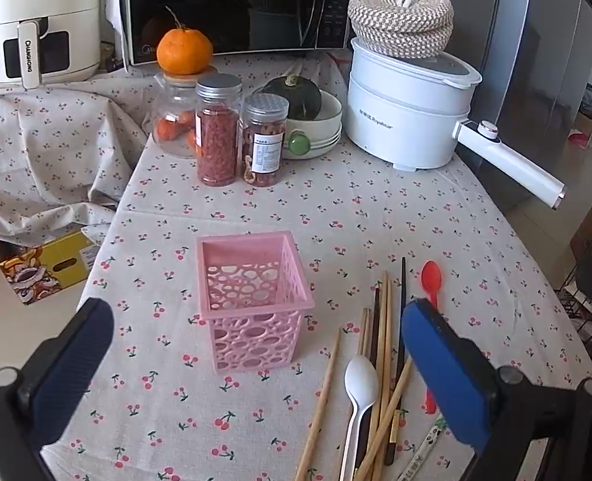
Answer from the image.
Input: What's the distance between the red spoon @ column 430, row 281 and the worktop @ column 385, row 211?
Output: 136 mm
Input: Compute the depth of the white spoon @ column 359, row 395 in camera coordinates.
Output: 267 mm
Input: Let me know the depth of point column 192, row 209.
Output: 430 mm
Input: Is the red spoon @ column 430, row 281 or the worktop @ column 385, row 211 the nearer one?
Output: The red spoon
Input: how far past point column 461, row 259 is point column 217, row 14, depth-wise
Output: 71 mm
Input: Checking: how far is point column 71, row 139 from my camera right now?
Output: 499 mm
